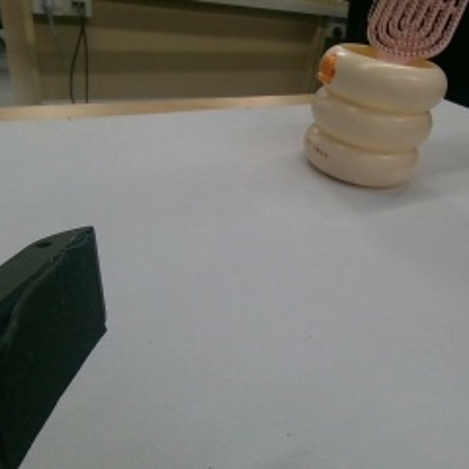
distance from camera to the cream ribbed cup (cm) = 32.6
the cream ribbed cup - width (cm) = 9.7
